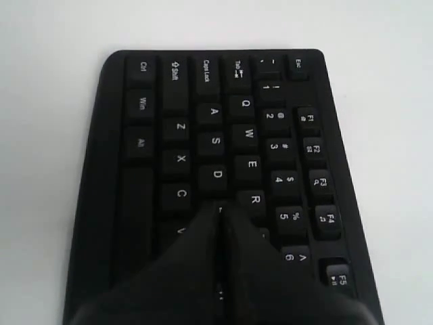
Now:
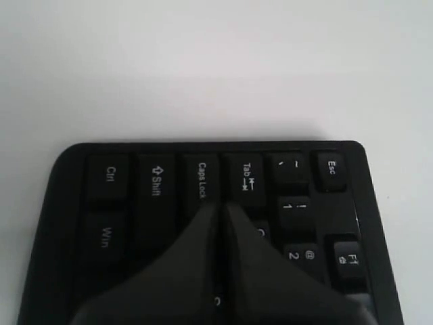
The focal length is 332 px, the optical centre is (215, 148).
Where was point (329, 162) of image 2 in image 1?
[297, 60]
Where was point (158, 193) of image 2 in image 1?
[176, 78]
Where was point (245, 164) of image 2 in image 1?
[236, 61]
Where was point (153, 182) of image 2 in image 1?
[172, 71]
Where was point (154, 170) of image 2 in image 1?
[173, 64]
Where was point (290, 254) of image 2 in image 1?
[267, 114]
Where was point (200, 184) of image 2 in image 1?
[205, 73]
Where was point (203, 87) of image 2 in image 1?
[206, 21]
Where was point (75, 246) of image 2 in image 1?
[122, 109]
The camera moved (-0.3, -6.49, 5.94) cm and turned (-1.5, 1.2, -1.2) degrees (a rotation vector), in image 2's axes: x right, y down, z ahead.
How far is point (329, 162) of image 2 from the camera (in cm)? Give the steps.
Match in image 1: (297, 60)
Lens distortion: small
With the camera's turn undone = (297, 60) rotated by (1.5, -1.2, 1.2) degrees = (292, 53)
Parallax in y = 53 - 162 = -109 px
Pixels from centre = 53 - 148 = -95 px
Depth = (focal length · move down - pixels from centre · move ahead) / parallax = (332 · (-6.49) - (-95) · 5.94) / (-109) = (-2154.68 - (-564.3)) / (-109) = -1590.38 / (-109) = 14.6 cm
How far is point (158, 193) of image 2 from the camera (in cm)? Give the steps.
Match in image 1: (176, 78)
Lens distortion: small
With the camera's turn undone = (176, 78) rotated by (1.5, -1.2, 1.2) degrees = (170, 68)
Parallax in y = 68 - 193 = -125 px
Pixels from centre = 68 - 148 = -80 px
Depth = (focal length · move down - pixels from centre · move ahead) / parallax = (332 · (-6.49) - (-80) · 5.94) / (-125) = (-2154.68 - (-475.2)) / (-125) = -1679.48 / (-125) = 13.4 cm
